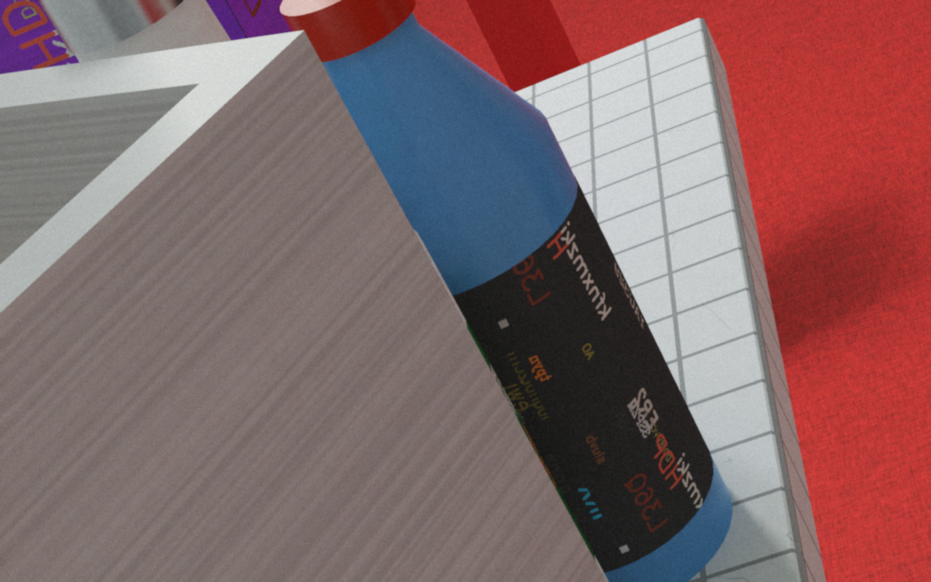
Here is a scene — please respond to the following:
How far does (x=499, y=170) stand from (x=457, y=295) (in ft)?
0.106

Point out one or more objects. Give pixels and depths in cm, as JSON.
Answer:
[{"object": "bottle", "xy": [531, 285], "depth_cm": 44.1}]

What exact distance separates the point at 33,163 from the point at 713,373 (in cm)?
27.6

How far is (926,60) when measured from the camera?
233.3 cm

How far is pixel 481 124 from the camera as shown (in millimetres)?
432

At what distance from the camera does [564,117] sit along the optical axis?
0.764m

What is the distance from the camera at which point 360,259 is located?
304mm

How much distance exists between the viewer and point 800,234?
2126mm

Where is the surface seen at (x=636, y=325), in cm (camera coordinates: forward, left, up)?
(46.9, -4.4, -0.9)

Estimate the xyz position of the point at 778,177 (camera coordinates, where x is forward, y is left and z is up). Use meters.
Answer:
(2.256, -0.392, 0.141)

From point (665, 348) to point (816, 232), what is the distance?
5.149ft

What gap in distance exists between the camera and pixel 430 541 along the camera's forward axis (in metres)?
0.317

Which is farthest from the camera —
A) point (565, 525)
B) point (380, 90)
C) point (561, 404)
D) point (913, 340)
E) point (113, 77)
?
point (913, 340)

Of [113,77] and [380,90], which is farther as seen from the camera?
[380,90]

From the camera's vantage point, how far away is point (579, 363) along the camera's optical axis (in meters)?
0.453

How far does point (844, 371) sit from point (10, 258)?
167.0 centimetres

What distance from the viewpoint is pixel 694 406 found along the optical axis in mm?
553

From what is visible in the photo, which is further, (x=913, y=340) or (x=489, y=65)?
(x=489, y=65)
